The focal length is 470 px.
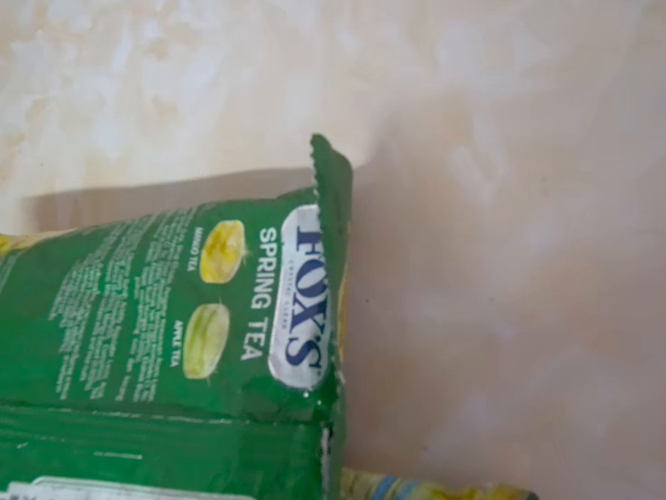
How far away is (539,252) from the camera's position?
112mm

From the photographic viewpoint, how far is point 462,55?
12.3cm

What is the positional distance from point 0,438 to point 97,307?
0.039m

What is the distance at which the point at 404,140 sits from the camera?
128 mm

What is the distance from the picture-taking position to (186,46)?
6.29 inches

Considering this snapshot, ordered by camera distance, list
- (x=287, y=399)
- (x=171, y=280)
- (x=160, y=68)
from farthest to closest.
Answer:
(x=160, y=68) → (x=171, y=280) → (x=287, y=399)

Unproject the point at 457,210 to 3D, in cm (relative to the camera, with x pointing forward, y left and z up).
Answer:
(12.1, -3.2, 0.9)

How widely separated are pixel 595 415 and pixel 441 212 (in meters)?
0.058

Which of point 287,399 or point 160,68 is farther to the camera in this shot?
point 160,68

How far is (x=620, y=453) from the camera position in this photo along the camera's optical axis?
103 millimetres

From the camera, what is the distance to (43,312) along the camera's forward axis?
127mm

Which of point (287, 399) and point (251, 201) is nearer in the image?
point (287, 399)

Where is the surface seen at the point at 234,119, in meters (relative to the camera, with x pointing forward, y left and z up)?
(0.151, 0.031, 0.037)

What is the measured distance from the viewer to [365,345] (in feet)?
0.424

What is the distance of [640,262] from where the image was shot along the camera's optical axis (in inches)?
4.10

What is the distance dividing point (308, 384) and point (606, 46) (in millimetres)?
96

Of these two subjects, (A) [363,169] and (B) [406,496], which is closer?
(B) [406,496]

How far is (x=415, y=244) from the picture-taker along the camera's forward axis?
0.410ft

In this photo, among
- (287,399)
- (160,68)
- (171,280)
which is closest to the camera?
(287,399)

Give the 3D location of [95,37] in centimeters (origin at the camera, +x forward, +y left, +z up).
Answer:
(17.8, 8.7, 7.1)

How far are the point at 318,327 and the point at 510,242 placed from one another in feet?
0.170

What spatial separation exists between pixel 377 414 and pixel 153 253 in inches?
2.93

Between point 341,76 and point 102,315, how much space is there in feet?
0.293
